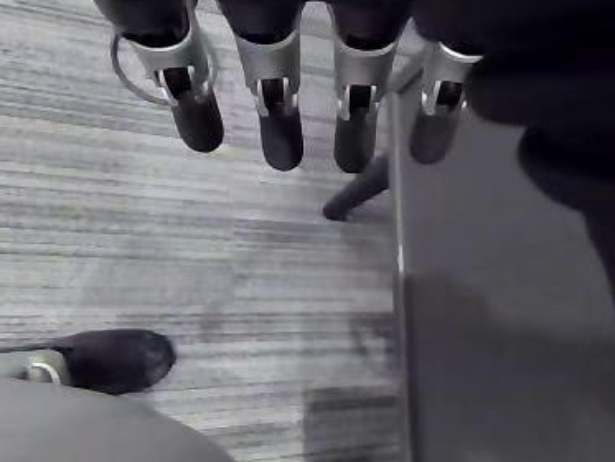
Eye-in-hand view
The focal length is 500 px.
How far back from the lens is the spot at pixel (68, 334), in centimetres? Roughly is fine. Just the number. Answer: 60
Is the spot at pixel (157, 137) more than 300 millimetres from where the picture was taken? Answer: yes
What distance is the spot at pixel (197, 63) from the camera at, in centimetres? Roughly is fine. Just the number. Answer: 13
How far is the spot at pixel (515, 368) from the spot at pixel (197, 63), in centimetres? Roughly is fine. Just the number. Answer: 23
